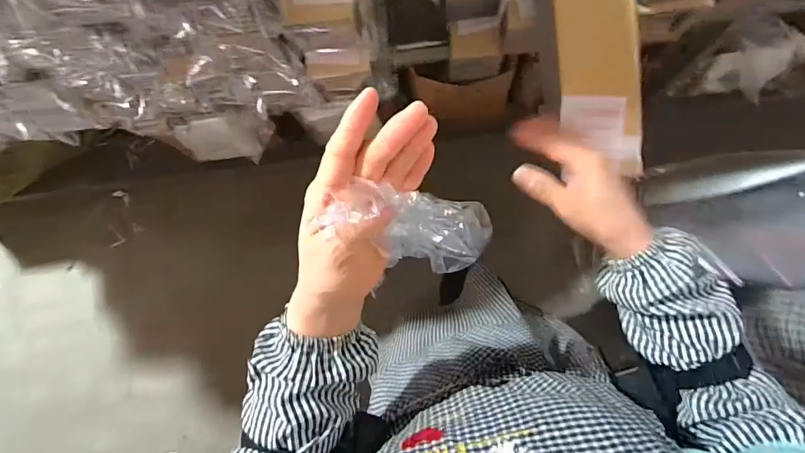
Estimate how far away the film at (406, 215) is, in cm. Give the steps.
Opposite edges: (315, 216), (483, 250)
Actual span ≈ 13.6 cm
Span in the image = sqrt((483 - 315)^2 + (250 - 216)^2) = 171 px
Focal length ≈ 440 px
Depth = focal length * actual span / span in the image = 440 * 13.6 / 171 = 35.0 cm
